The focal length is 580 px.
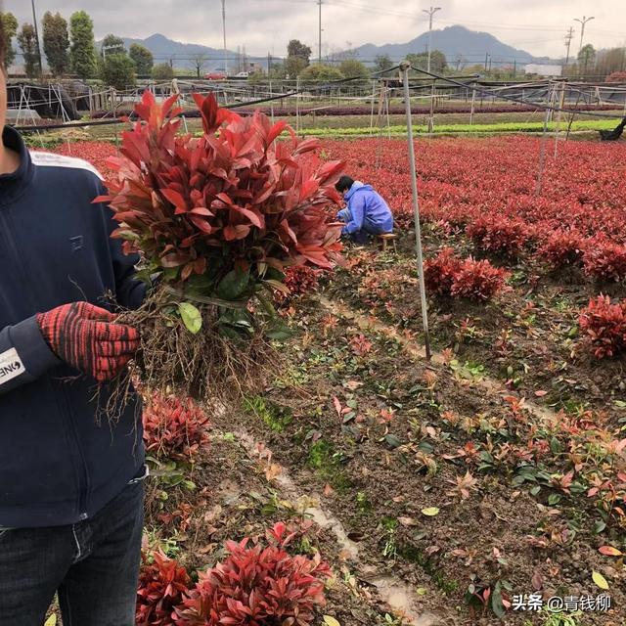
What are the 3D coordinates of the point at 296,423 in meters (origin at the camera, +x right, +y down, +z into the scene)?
(-0.12, 0.83, 4.36)

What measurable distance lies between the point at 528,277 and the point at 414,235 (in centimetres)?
237

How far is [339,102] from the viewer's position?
4625 centimetres

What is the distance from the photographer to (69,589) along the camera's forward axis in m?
1.65

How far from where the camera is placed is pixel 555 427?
3.89 metres

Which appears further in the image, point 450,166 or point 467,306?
point 450,166

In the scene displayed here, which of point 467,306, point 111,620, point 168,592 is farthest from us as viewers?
point 467,306

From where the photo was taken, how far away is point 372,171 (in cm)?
1355

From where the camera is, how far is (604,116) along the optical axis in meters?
33.9

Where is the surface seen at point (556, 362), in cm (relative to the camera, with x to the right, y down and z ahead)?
(204, 41, 484)

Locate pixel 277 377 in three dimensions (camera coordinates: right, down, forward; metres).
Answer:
(-0.12, 0.22, 2.01)

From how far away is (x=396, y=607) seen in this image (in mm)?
2916

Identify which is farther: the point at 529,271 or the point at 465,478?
the point at 529,271

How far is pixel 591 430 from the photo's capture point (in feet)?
12.9

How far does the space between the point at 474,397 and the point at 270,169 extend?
10.9 feet

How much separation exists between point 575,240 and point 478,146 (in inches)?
625

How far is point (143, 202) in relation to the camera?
149 cm

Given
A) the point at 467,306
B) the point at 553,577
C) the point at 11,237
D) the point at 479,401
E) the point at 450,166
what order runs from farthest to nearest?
the point at 450,166 → the point at 467,306 → the point at 479,401 → the point at 553,577 → the point at 11,237

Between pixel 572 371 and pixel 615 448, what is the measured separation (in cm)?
116

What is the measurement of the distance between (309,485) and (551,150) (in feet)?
56.4

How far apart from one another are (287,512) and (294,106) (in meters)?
40.9

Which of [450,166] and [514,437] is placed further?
[450,166]

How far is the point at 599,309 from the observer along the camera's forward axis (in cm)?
471
